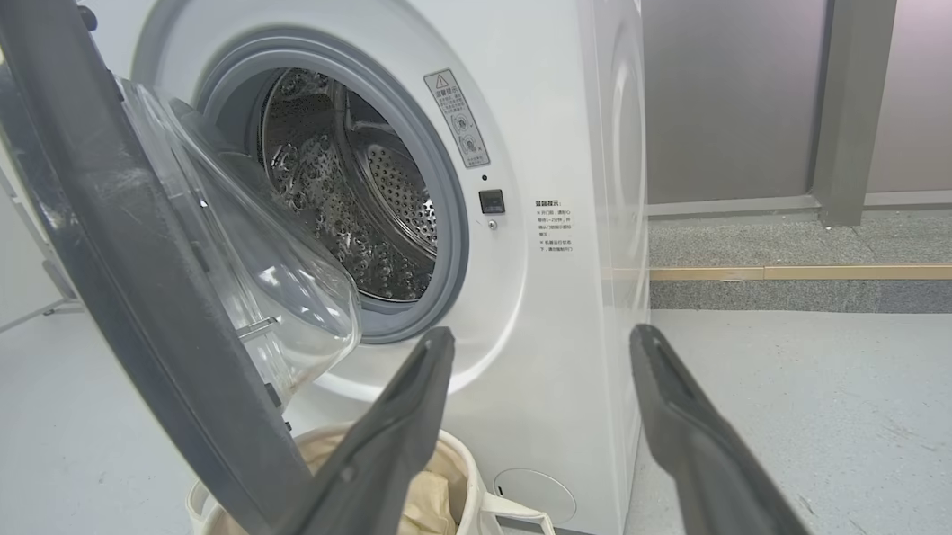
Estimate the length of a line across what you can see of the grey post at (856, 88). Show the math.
Actual size ~ 13.6 cm
Edges: (821, 84), (882, 91)
Size in pixels = sqrt((882 - 821)**2 + (91 - 84)**2) = 61 px
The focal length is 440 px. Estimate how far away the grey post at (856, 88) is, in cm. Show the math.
Distance from the camera = focal length * actual size / size in pixels = 440 * 13.6 / 61 = 98.1 cm
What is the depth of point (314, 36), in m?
0.39
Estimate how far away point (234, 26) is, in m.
0.41
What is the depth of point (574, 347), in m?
0.44
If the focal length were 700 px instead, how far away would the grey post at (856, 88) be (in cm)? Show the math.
Distance from the camera = focal length * actual size / size in pixels = 700 * 13.6 / 61 = 156.1 cm
